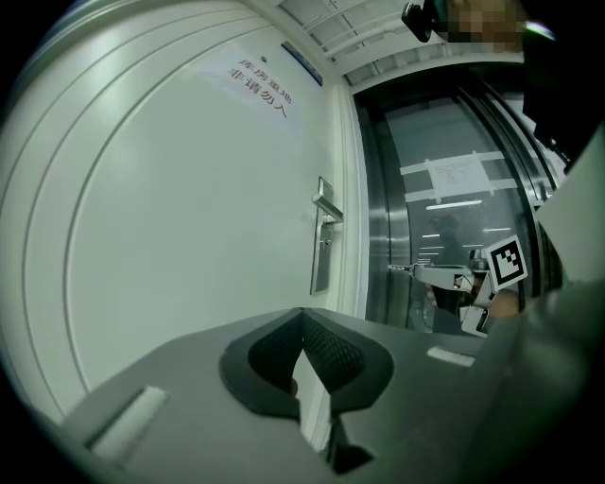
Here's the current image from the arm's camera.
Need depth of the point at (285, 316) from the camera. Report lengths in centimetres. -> 9.3 cm
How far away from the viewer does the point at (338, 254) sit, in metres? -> 0.409 m
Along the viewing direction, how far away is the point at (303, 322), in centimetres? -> 9.8 cm
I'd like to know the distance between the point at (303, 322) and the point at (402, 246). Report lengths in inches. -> 29.1 in
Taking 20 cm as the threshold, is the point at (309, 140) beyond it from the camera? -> yes
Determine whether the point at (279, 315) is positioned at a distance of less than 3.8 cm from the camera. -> no
